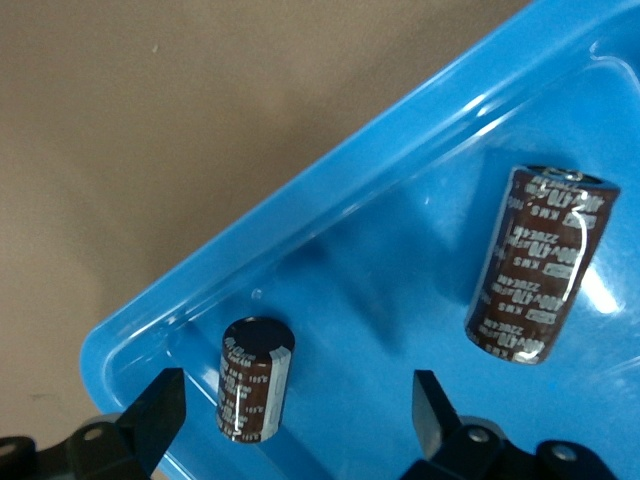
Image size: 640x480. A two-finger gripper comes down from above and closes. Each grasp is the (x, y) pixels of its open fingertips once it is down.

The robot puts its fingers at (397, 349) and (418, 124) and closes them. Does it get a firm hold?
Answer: No

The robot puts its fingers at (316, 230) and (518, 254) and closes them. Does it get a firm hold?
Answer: No

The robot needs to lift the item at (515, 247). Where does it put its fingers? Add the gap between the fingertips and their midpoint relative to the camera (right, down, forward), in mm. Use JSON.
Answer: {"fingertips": [[451, 242], [594, 267]], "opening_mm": 49, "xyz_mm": [70, 4, 136]}

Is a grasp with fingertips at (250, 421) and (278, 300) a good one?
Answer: Yes

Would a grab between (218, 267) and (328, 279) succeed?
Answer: No

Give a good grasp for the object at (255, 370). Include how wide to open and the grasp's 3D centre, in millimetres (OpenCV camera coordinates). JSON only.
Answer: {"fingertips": [[210, 352], [317, 380]], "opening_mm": 50, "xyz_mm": [-27, 55, 175]}

